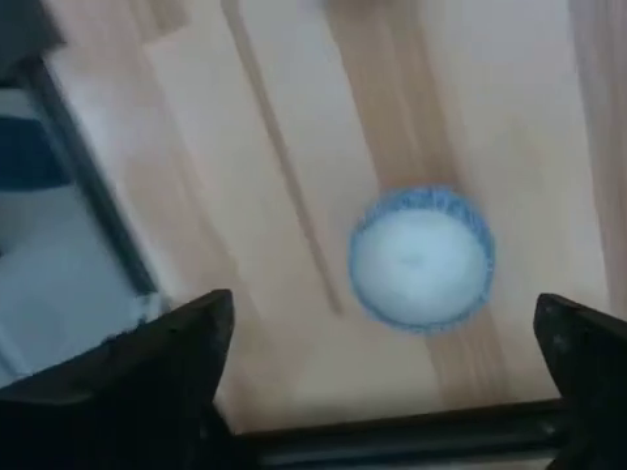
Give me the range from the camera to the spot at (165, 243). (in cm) Approximately 25.2 centimetres
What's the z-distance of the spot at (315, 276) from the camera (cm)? Approximately 23.1 centimetres
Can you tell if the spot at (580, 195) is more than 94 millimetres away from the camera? Yep
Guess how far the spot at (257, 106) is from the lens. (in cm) Approximately 20.5 centimetres
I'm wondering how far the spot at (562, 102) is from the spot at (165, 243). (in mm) Approximately 214 millimetres
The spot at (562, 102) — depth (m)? Approximately 0.167 metres
